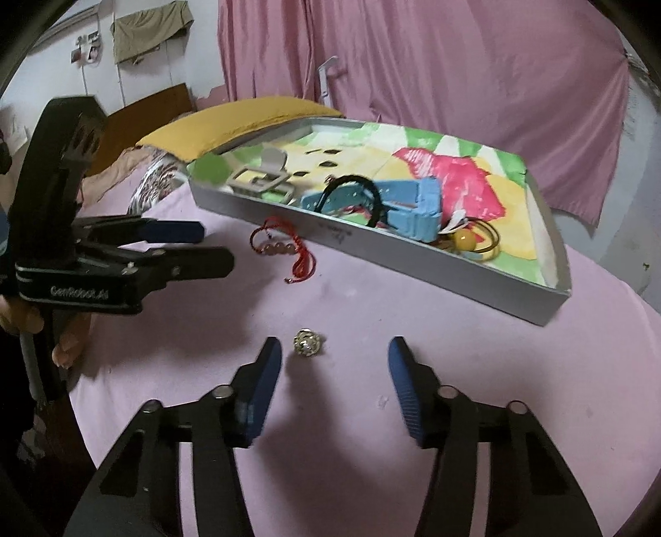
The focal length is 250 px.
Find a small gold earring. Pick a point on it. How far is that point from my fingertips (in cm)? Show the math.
Where the fingertips would meet: at (334, 348), depth ≈ 12.9 cm
Small gold earring: at (307, 343), depth ≈ 13.2 cm
Forward = object depth - fingertip depth = 13.2 - 12.9 = 0.3 cm
Right of the fingertips ≈ -1.4 cm
Down from the fingertips ≈ -0.2 cm
Total distance = sqrt(forward^2 + right^2 + down^2) = sqrt(0.3^2 + (-1.4)^2 + (-0.2)^2) = 1.4 cm
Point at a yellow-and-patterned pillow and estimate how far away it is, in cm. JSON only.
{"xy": [248, 120], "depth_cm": 54.5}
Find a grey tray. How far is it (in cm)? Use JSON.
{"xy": [455, 264], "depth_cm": 13.4}
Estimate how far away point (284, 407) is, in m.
0.114
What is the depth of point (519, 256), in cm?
17.2
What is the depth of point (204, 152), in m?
0.448
